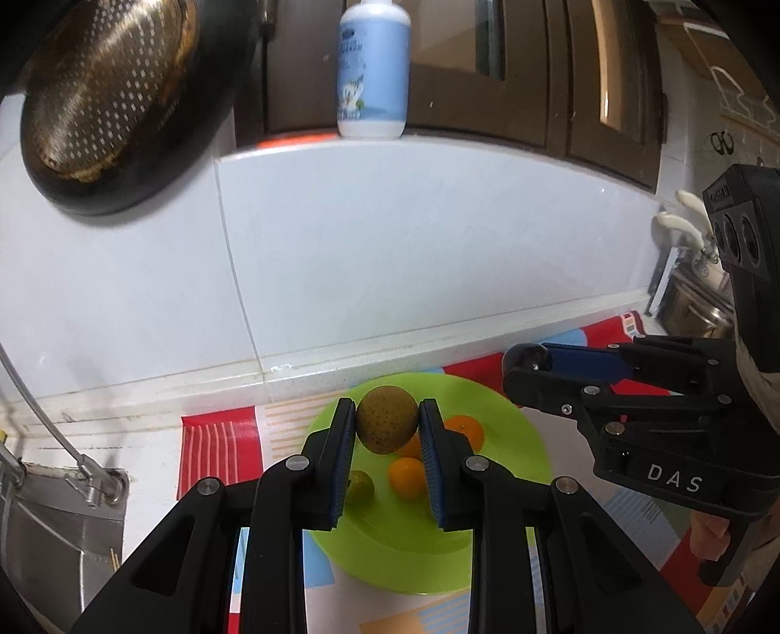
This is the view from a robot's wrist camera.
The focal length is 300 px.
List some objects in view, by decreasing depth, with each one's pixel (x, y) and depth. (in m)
- orange fruit: [469, 426]; 0.242 m
- orange fruit: [412, 449]; 0.231 m
- orange fruit: [406, 475]; 0.211 m
- green fruit: [360, 490]; 0.205 m
- green plate: [390, 542]; 0.184 m

